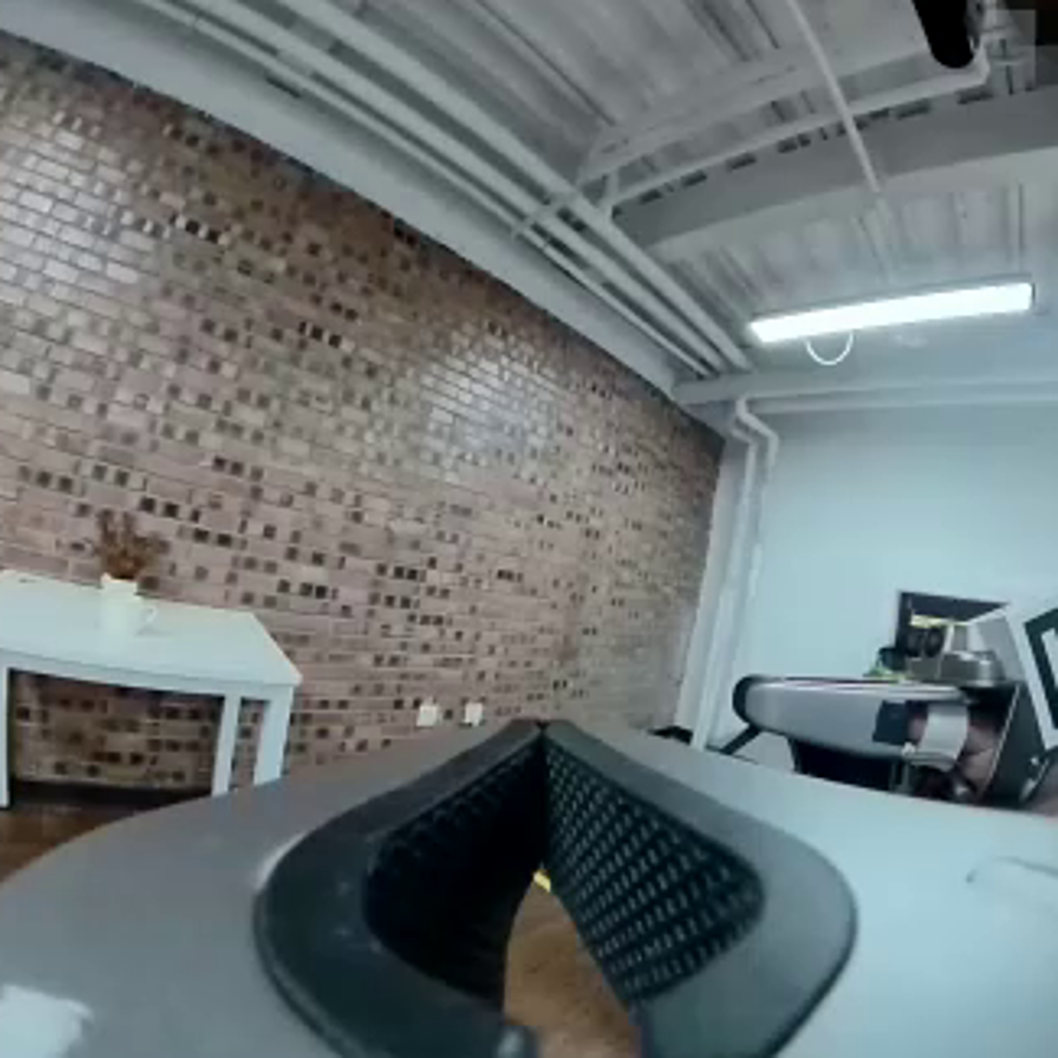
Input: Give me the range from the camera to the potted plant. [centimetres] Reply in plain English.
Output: Estimated at 109.9 cm.
